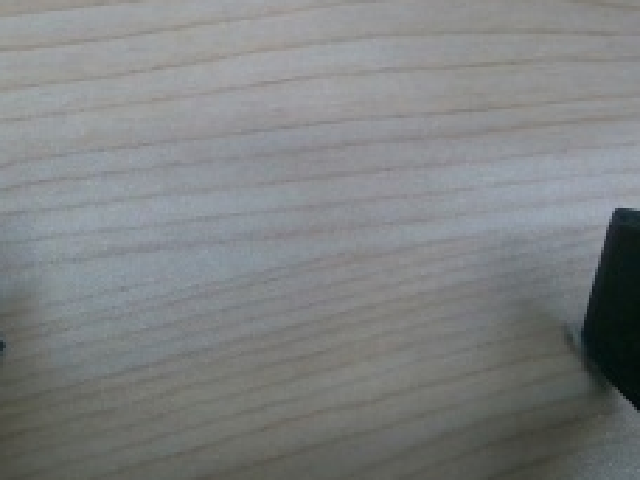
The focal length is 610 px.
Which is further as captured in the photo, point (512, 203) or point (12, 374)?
point (512, 203)

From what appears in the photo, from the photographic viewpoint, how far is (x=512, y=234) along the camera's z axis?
11.0 centimetres

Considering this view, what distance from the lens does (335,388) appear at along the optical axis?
3.78 inches

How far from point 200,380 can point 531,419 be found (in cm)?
5.0

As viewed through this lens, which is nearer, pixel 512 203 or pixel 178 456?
pixel 178 456

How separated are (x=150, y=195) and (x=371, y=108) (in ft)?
0.146

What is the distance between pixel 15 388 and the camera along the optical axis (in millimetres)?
89

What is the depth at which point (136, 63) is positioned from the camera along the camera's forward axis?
0.372ft

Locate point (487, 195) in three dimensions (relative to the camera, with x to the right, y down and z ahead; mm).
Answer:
(29, -8, 113)

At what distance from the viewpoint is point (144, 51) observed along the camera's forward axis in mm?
115

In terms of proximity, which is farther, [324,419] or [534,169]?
[534,169]

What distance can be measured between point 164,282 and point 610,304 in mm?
65

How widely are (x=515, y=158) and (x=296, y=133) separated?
4.0 centimetres

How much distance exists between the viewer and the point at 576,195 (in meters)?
0.115

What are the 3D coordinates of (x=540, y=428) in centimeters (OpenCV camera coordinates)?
(3.2, 2.8, 9.8)

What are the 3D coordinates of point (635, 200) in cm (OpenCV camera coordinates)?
(5.5, -0.7, 11.6)

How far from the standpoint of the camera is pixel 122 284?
9.7cm

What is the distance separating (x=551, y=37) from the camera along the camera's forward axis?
0.422 feet

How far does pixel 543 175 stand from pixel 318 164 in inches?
1.59

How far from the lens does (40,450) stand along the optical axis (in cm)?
8.6

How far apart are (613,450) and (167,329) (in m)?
0.069
